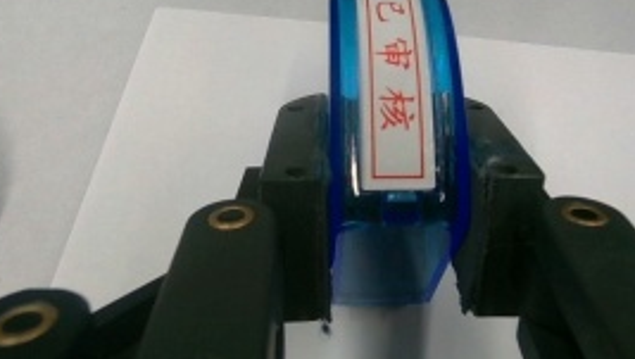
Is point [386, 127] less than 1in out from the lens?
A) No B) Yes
A
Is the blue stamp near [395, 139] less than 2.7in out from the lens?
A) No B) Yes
A
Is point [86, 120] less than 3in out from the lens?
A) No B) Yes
A
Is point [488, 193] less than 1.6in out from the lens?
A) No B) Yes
A
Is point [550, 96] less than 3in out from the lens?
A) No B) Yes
A
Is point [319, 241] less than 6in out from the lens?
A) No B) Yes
B
